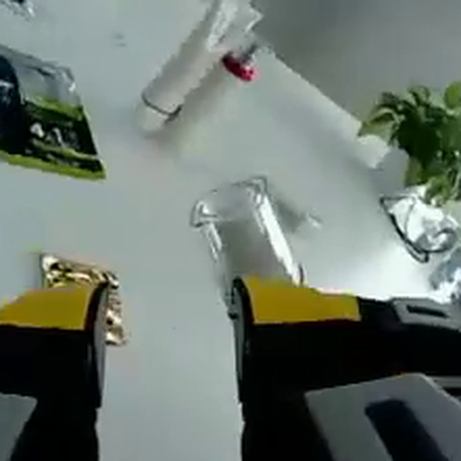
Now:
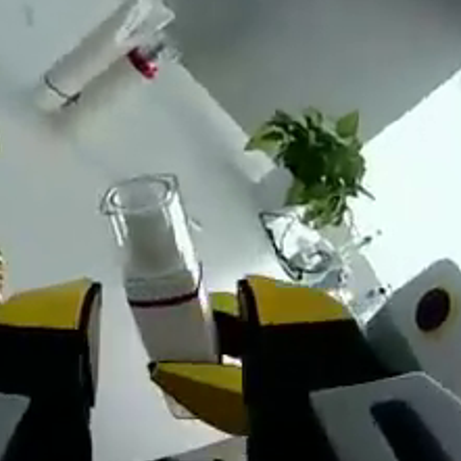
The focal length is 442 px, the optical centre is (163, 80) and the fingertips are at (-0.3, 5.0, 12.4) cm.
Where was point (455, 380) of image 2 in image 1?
out of view
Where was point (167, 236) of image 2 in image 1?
[262, 241]
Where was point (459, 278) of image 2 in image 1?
out of view
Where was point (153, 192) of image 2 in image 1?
[243, 197]
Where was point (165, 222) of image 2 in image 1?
[258, 226]
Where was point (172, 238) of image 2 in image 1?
[267, 242]
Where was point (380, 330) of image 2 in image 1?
out of view
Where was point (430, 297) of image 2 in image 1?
out of view
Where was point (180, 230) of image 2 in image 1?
[275, 232]
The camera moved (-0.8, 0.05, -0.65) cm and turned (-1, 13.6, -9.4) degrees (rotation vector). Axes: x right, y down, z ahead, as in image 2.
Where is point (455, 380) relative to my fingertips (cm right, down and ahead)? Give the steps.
Same point in image 1: out of view, so can't triangulate
Depth by eye ≈ 13.3 cm
Right of the camera ≈ 13.4 cm
Down from the camera ≈ 13.7 cm
Offset = (right, down, depth) - fingertips = (13.4, 13.7, 13.3) - (-0.3, 5.0, 12.4) = (13.7, 8.7, 0.9) cm
Would the fingertips close on that exact spot? no
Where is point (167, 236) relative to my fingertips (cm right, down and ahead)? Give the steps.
Same point in image 1: (262, 241)
Lens distortion: too large to triangulate
Depth by eye ≈ 14.4 cm
Right of the camera ≈ 0.2 cm
Down from the camera ≈ 5.3 cm
Offset = (right, down, depth) - fingertips = (0.2, 5.3, 14.4) - (-0.3, 5.0, 12.4) = (0.5, 0.3, 2.0) cm
Would the fingertips close on that exact spot? no
